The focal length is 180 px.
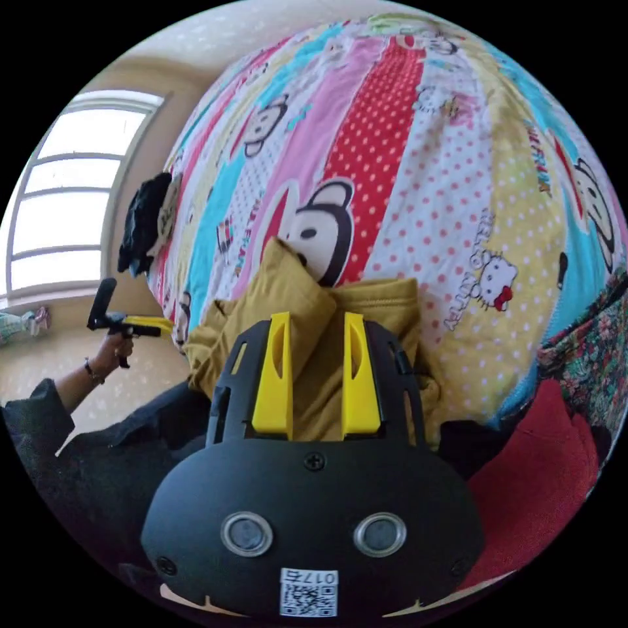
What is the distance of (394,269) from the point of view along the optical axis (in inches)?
6.87

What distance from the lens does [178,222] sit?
459 millimetres

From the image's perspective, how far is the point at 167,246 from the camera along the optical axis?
518 millimetres

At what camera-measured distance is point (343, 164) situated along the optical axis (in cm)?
18.7

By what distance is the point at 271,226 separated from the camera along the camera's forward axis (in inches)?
10.24

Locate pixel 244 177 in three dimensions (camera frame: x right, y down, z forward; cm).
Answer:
(-13.9, -29.1, 28.8)

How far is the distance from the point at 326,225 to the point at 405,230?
3.80 inches

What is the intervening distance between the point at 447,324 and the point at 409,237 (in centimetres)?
9.5

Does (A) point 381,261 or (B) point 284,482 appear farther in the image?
(A) point 381,261

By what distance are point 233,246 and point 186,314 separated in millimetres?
255

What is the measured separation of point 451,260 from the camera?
142mm

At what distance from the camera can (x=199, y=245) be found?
14.98 inches

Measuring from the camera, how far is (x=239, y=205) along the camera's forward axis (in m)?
0.300

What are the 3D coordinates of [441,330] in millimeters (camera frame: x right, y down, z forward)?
(126, 8, 155)

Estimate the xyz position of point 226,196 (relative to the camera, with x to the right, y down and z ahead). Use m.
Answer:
(-0.193, -0.275, 0.322)

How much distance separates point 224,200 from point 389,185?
344mm

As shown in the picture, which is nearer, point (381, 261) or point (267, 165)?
point (381, 261)

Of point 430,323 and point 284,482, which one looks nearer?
point 284,482

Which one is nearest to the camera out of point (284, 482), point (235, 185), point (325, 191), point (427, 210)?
point (284, 482)

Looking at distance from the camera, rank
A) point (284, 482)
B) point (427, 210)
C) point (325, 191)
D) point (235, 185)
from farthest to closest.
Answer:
point (235, 185) → point (325, 191) → point (427, 210) → point (284, 482)

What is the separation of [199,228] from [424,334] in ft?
1.718

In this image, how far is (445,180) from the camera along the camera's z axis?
5.04 inches

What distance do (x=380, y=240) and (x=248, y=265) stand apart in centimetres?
21.5
